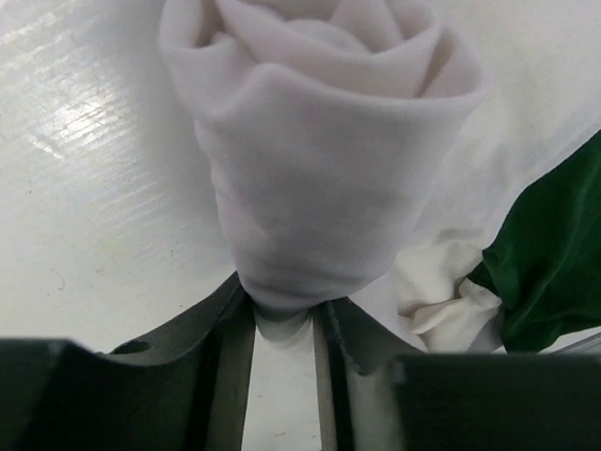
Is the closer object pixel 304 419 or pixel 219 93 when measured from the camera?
pixel 219 93

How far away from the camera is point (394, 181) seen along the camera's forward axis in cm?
9.9

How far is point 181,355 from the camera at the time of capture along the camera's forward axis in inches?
2.60

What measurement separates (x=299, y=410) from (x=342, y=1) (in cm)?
27.7

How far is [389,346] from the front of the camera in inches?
3.02

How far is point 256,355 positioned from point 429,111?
0.171m

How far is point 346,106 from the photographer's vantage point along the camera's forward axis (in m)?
0.084

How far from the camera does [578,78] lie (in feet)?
0.428

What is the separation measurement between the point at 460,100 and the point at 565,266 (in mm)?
163

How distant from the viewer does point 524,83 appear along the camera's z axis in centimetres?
13.1

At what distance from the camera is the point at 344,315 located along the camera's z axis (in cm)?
9.6

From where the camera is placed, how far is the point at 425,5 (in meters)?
0.094

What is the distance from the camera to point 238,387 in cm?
10.9

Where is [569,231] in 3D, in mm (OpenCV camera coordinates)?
(120, 3, 181)

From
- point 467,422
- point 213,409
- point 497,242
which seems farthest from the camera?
point 497,242

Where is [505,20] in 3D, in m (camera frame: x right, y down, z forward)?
(0.058, -0.058, 0.114)

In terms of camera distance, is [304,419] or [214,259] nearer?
[214,259]

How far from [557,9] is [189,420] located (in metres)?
0.138

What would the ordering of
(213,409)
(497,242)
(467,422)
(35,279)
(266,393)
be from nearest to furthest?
1. (467,422)
2. (213,409)
3. (35,279)
4. (497,242)
5. (266,393)

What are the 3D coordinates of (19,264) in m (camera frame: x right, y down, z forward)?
(-0.094, 0.013, 0.135)

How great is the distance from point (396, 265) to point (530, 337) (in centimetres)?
11.5

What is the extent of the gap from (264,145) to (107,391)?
0.060m

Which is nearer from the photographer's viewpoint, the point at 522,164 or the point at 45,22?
the point at 45,22
